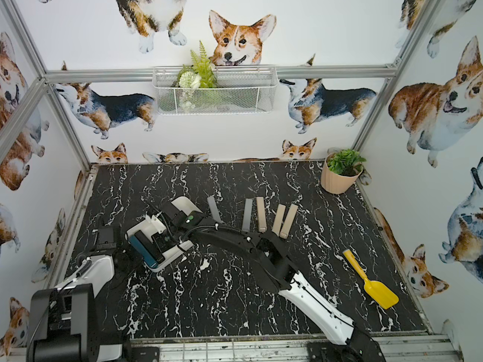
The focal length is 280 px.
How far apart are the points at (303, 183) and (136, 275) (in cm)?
75.0
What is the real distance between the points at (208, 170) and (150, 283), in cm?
53.8
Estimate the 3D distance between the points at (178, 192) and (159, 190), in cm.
8.2
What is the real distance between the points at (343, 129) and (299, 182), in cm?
28.5
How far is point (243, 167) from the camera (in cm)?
123.6
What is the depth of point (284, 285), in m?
0.64
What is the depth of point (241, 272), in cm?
92.1
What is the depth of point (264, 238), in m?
0.65
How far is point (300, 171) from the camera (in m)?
1.22
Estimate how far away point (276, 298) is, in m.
0.64
